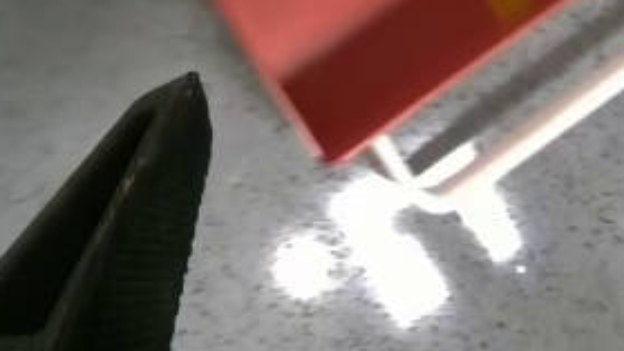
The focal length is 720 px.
- I need to know which of the point at [104, 229] and the point at [468, 300] is farther from the camera.
- The point at [468, 300]
- How far does the point at [544, 65] lie from the point of view of this shot?
- 12.5 in
- How far is the point at [448, 249] from where the picture was taken?
- 12.9 in
- Tell me the distance from the camera to the point at [133, 311].
- 3.7 in
- Is the point at [370, 251] out past 5.9 in from the camera? (yes/no)
- Yes
- Given 9.6 in, is the point at [575, 45] nearer the camera than that? (yes/no)
- No
- How far is the point at [468, 300] away from the point at [544, 65]?
- 4.5 in
